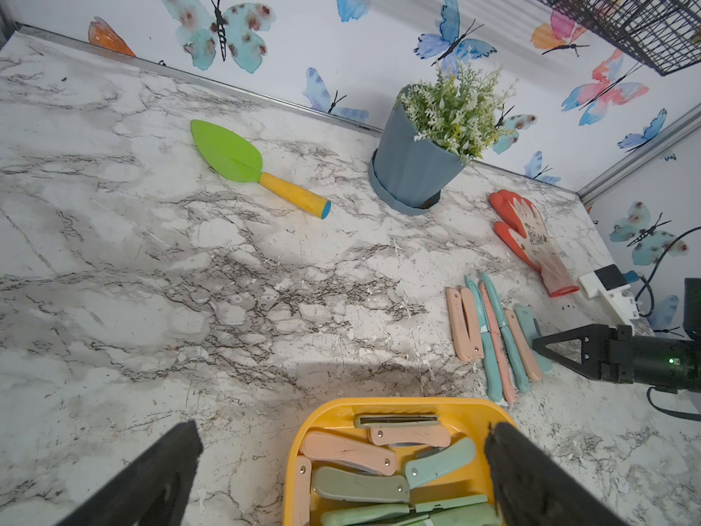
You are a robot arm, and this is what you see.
Question: Looking at this photo, what's the depth of the surface at [333, 73]?
Answer: 51.5 cm

Question: Not the pixel distance, the real one: how far is the surface at [333, 73] from the surface at [119, 361]?
Answer: 50.0 cm

Question: Depth to the surface at [393, 40], please.
Answer: 49.0 cm

Question: Distance between the surface at [542, 17] and the surface at [285, 414] please
Answer: 66.2 cm

Question: how far is the surface at [393, 40] from the surface at [217, 193] in real life
Answer: 37.1 cm

